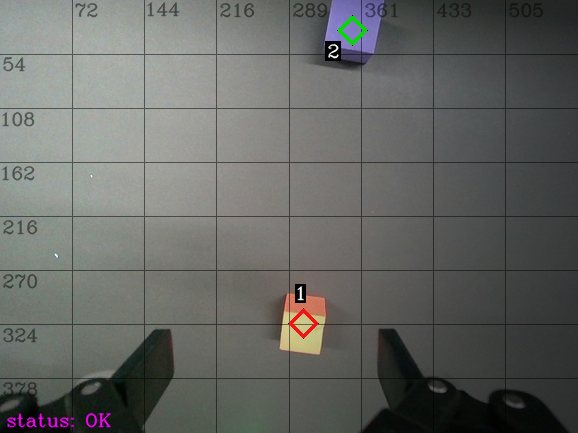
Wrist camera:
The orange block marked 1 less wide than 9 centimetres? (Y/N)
Y
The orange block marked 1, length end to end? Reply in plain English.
I make the orange block marked 1 about 8.5 centimetres.
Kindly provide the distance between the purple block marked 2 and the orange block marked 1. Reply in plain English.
Straight line: 38.7 centimetres.
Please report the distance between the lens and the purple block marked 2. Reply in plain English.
The depth is 41.2 centimetres.
